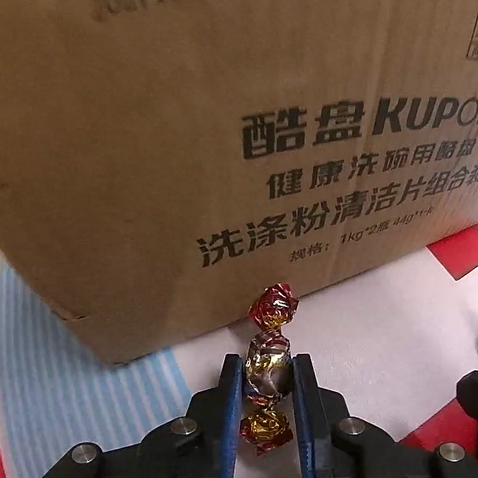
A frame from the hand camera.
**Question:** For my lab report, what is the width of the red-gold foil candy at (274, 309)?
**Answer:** Just about 0.7 inches.

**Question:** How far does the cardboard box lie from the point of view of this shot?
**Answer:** It's roughly 2.3 inches from the lens.

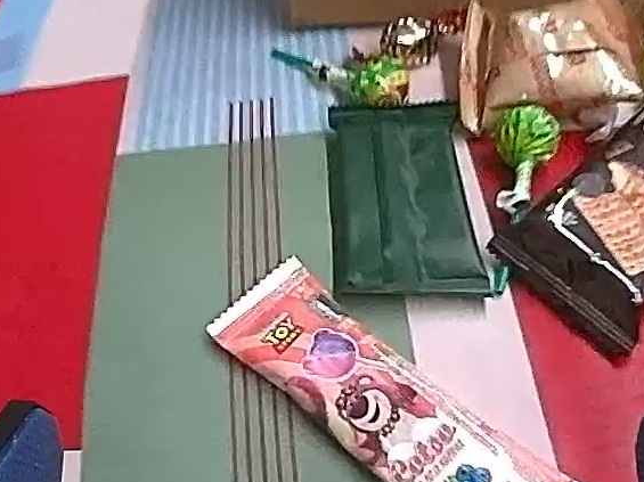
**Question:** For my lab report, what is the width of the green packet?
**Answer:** Just about 2.0 inches.

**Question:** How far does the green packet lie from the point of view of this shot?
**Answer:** It's roughly 9.7 inches from the lens.

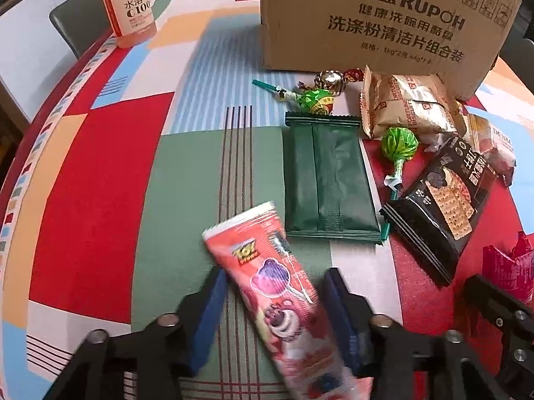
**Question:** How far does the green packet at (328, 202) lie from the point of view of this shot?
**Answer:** It's roughly 5.4 inches from the lens.

